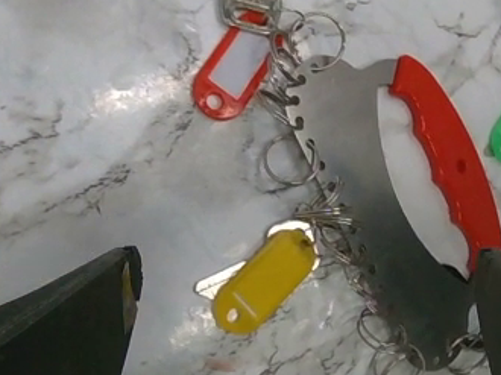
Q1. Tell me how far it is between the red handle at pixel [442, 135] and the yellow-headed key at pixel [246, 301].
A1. about 12.1 cm

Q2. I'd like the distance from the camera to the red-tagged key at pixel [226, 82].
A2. about 23.4 cm

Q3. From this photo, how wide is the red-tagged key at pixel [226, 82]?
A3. about 2.2 cm

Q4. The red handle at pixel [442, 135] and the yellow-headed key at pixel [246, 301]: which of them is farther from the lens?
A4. the red handle

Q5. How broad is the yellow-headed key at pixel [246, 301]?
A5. about 2.1 cm

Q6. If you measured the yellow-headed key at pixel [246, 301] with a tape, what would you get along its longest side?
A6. about 4.9 cm

